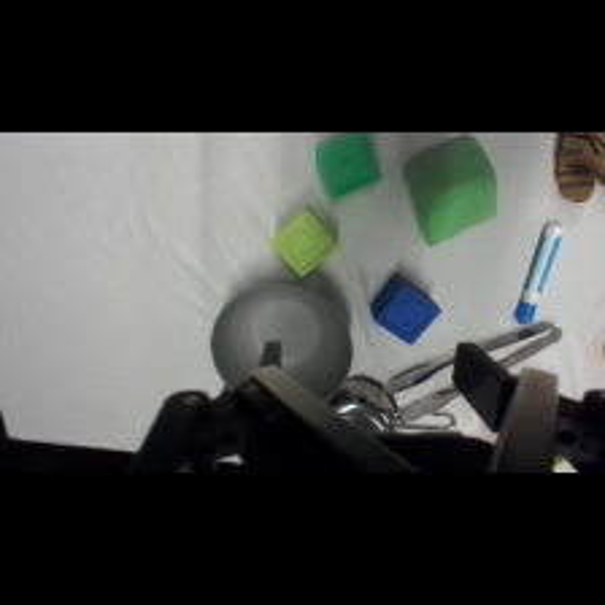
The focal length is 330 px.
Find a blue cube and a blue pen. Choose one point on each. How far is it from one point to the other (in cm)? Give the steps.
Blue cube: at (406, 306), depth ≈ 37.8 cm
Blue pen: at (541, 274), depth ≈ 38.4 cm
Difference in the image plane ≈ 16.5 cm
Depth difference = 38.4 − 37.8 = 0.6 cm
Distance = √(difference in the image plane² + depth difference²) = √(16.5² + 0.6²) = 16.5 cm
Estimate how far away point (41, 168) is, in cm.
40.7
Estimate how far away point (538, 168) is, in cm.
36.4
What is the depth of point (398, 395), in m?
0.466
